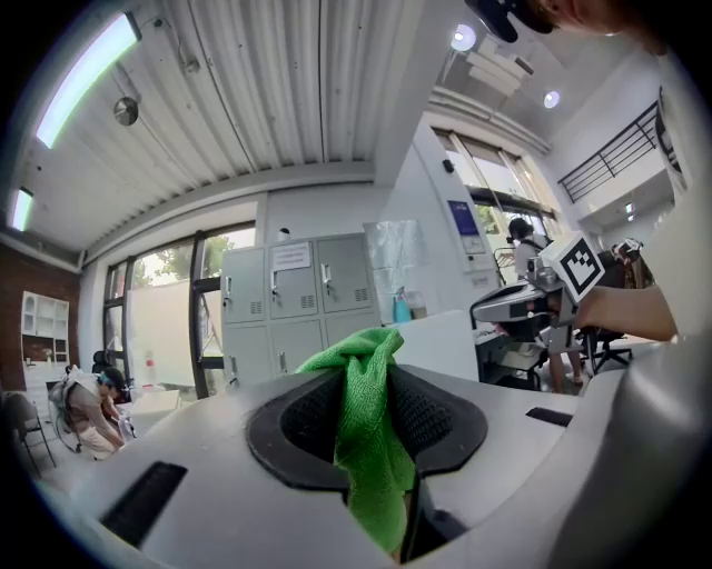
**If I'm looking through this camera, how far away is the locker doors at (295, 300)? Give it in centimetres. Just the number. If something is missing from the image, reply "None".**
90.4

